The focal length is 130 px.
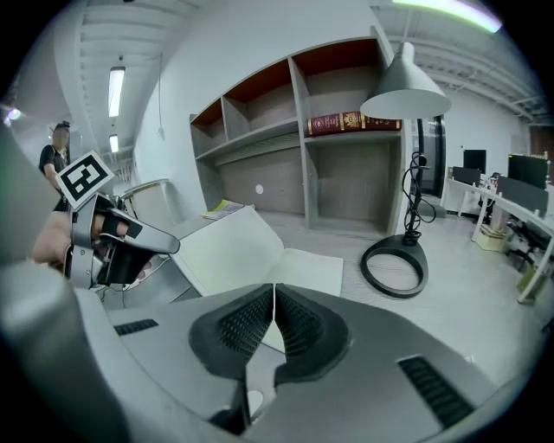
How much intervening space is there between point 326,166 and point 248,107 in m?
0.463

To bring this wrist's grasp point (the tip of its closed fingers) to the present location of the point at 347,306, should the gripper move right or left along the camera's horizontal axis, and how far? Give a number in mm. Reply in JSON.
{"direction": "right", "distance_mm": 47}

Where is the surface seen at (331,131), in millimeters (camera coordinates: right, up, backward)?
(131, 212, -268)

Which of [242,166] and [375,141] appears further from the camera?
[242,166]

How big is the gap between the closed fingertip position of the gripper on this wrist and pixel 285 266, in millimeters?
179

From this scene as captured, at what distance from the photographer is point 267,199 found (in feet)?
2.134

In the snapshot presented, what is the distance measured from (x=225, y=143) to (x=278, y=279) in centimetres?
52.8

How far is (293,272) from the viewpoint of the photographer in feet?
0.846

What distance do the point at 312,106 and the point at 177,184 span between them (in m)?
1.451

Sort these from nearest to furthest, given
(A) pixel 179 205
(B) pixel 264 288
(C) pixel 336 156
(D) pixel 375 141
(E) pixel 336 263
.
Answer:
(B) pixel 264 288
(E) pixel 336 263
(D) pixel 375 141
(C) pixel 336 156
(A) pixel 179 205

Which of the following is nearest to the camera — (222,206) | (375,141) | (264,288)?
(264,288)

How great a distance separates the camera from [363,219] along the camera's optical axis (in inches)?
17.21

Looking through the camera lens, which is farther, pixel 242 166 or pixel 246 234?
pixel 242 166

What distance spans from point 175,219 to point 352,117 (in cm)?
215.1

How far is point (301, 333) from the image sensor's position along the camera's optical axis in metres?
0.064

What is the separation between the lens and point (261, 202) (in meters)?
0.675

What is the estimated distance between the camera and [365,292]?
0.182 metres

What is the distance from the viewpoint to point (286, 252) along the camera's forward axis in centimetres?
32.5

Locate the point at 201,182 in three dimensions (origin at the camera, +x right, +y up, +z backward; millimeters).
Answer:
(-441, 216, -676)

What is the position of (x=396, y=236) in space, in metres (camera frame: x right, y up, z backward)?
(0.318, -0.046, -0.276)

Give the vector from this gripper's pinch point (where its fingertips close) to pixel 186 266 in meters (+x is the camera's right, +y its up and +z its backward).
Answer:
(-0.126, -0.015, -0.056)

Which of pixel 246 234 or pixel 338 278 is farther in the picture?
pixel 246 234

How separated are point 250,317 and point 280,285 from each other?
3.7cm

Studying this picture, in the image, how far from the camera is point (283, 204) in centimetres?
61.0

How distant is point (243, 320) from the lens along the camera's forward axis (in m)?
0.065

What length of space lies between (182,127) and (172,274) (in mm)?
1233

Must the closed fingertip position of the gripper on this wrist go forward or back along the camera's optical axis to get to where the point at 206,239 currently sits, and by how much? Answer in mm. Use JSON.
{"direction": "forward", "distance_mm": 98}
